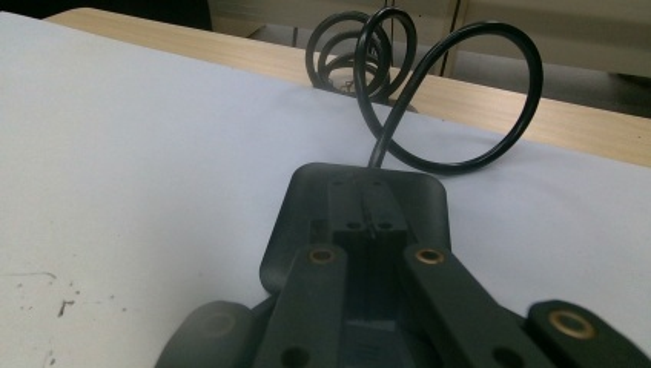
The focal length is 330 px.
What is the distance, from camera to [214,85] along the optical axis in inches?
11.72

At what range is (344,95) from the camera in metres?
0.282

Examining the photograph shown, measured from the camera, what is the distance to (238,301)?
157 millimetres

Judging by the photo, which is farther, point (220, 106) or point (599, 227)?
point (220, 106)

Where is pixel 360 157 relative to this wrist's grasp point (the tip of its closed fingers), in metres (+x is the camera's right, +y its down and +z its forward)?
(0.015, -0.024, 0.113)

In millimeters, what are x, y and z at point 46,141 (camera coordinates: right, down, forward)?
(-208, -31, 248)

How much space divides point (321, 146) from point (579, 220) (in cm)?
16.0

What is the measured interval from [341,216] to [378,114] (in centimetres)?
19.0

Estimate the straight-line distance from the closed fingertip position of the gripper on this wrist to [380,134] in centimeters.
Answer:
8.5

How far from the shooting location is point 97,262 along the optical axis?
0.571ft

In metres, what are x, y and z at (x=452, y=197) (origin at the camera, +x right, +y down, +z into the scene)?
(0.076, 0.008, 0.200)

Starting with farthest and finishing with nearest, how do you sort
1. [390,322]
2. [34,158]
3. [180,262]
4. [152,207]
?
[34,158] → [152,207] → [180,262] → [390,322]

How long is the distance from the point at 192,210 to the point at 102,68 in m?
0.232

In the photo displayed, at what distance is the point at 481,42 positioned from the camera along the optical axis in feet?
3.911

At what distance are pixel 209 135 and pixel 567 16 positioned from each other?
4.230 feet

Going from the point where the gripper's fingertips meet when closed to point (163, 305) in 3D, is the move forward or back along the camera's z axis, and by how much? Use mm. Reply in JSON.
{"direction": "forward", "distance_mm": 44}

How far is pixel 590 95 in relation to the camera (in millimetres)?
1454

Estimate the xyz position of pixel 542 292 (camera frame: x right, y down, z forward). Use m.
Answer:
(0.104, 0.052, 0.158)

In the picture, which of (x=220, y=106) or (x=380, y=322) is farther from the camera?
(x=220, y=106)

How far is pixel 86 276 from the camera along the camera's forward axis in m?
0.168

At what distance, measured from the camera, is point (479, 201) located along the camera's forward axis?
0.646 feet

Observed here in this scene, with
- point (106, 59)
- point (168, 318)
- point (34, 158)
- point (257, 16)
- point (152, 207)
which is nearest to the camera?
point (168, 318)

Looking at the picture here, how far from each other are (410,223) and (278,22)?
5.014 ft

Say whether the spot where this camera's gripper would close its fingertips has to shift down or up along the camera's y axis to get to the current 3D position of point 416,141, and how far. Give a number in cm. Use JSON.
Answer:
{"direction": "up", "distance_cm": 3.6}

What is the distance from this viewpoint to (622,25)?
103.3 cm

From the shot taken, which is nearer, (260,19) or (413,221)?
(413,221)
